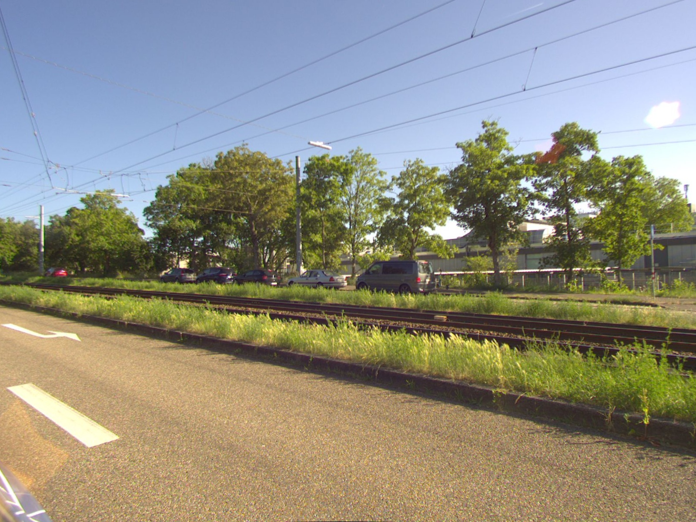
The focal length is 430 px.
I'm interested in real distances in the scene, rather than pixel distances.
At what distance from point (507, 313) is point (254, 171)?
3192 centimetres

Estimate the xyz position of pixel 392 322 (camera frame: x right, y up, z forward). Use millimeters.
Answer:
(1121, -1506, 10930)

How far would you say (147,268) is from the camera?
63.1 metres

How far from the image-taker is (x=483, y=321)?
11.7 metres

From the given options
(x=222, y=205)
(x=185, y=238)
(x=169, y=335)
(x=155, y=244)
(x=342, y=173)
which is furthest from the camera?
(x=155, y=244)

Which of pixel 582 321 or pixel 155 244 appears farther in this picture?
pixel 155 244

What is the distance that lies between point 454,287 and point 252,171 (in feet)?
77.3

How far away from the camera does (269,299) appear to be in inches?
754

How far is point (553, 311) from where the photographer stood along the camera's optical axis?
39.0 ft

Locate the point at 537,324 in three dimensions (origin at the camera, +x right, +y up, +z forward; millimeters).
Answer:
(4741, -1536, 10869)

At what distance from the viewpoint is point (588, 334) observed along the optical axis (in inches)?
345

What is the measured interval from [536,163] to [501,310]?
1637 centimetres

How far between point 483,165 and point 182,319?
21243mm

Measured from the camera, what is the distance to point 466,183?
25.8 m

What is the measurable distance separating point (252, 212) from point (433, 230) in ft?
57.0

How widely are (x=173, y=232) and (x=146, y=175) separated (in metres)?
31.5

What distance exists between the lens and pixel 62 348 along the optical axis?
807cm

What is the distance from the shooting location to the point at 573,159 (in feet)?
88.4

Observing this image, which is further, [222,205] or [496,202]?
[222,205]

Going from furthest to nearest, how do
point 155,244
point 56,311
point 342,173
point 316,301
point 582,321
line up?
point 155,244, point 342,173, point 316,301, point 56,311, point 582,321

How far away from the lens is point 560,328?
10.6 m

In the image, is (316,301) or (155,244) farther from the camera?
(155,244)

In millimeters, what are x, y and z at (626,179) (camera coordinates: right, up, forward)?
(15113, 4291, 23619)
